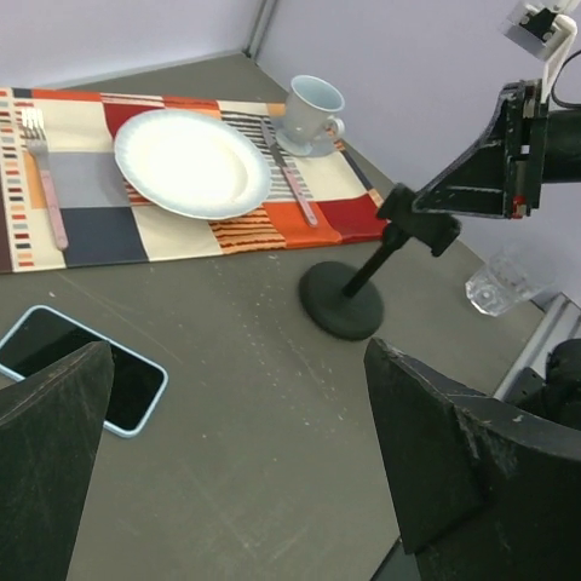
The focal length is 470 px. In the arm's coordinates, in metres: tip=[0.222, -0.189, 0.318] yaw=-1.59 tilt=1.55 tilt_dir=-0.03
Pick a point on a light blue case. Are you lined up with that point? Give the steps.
Light blue case: pixel (0, 368)
Going straight down, the gripper lands at: (127, 542)
Error right in the image ~ -0.131 m
Error up in the image ~ 0.127 m
Image right, in the arm's axes = (cos(yaw), sin(yaw)) = (cos(-1.59), sin(-1.59)) = (-0.019, -1.000)
Image up, in the arm's axes = (-sin(yaw), cos(yaw)) = (1.000, -0.019)
Move = error right * image right + error up * image up = -0.131 * (-0.019, -1.000) + 0.127 * (1.000, -0.019) = (0.129, 0.129) m
Target = tip + move = (0.222, -0.189) + (0.129, 0.129) = (0.351, -0.060) m
Length of the move = sqrt(0.129**2 + 0.129**2) = 0.182 m
Lined up (within 0.02 m)? 0.182 >= 0.02, so no
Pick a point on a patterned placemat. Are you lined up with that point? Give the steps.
Patterned placemat: pixel (115, 226)
Going straight down, the gripper lands at: (127, 542)
Error right in the image ~ -0.062 m
Error up in the image ~ 0.331 m
Image right, in the arm's axes = (cos(yaw), sin(yaw)) = (cos(-1.59), sin(-1.59)) = (-0.019, -1.000)
Image up, in the arm's axes = (-sin(yaw), cos(yaw)) = (1.000, -0.019)
Move = error right * image right + error up * image up = -0.062 * (-0.019, -1.000) + 0.331 * (1.000, -0.019) = (0.332, 0.056) m
Target = tip + move = (0.222, -0.189) + (0.332, 0.056) = (0.554, -0.133) m
Length of the move = sqrt(0.332**2 + 0.056**2) = 0.337 m
Lined up (within 0.02 m)? 0.337 >= 0.02, so no
